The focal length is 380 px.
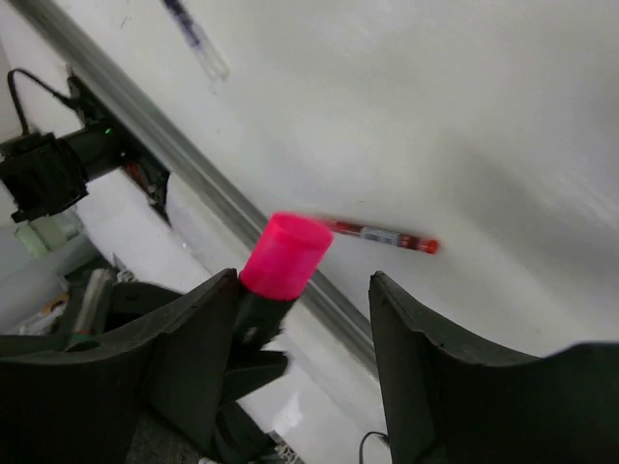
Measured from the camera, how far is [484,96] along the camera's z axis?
0.625 ft

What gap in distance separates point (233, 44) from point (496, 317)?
0.901ft

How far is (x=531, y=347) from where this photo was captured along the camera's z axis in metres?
0.256

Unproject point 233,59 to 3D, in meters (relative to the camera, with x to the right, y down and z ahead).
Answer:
(-0.065, -0.131, 0.291)

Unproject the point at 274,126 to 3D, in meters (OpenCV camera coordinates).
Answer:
(-0.035, -0.082, 0.303)

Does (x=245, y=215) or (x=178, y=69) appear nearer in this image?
(x=178, y=69)

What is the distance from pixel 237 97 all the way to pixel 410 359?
0.922 ft

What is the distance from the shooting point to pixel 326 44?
0.232 metres

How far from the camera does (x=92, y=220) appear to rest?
863 mm

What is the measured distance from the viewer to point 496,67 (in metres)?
0.180

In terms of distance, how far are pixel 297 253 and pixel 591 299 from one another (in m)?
0.177

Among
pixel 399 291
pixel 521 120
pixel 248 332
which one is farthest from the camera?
pixel 521 120

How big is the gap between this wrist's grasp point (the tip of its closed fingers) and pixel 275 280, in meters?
0.011

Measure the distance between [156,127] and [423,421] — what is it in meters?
0.438

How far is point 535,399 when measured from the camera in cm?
4.1

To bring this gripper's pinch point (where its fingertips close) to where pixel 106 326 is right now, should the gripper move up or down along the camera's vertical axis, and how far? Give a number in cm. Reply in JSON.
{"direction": "down", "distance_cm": 2.5}

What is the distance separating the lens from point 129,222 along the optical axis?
688 mm

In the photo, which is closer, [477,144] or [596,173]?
[596,173]

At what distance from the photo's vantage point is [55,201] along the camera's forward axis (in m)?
0.428

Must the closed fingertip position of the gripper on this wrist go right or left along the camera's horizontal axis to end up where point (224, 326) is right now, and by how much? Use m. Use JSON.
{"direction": "left", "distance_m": 0.025}

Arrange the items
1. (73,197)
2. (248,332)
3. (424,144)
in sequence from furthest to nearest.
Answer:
1. (73,197)
2. (424,144)
3. (248,332)

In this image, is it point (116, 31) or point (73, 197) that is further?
point (73, 197)

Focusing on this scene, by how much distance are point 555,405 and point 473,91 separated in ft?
0.611

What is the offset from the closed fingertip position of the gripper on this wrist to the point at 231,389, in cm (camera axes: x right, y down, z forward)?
(-3.5, 5.6, 2.8)

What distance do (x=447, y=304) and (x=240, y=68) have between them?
0.240 metres

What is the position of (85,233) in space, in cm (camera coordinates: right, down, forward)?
(-60.7, 1.1, 98.3)

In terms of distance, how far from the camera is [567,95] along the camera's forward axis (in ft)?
0.550
